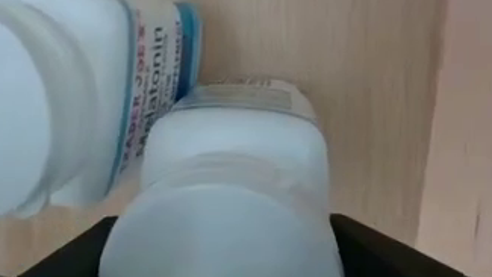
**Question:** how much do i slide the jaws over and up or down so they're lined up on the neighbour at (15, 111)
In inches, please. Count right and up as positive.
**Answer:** (-1.5, 1.3)

